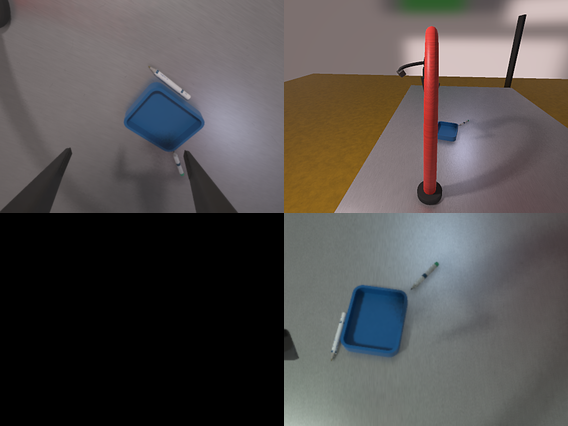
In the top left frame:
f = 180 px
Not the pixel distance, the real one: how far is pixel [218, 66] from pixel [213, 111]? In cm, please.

11.1 cm.

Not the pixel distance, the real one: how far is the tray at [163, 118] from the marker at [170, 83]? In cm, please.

9.6 cm.

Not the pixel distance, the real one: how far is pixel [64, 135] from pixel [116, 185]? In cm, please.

24.1 cm.

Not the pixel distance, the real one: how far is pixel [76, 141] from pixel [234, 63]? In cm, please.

42.4 cm.

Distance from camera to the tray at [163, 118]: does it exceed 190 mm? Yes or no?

Yes.

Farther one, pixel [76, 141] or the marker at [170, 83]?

Pixel [76, 141].

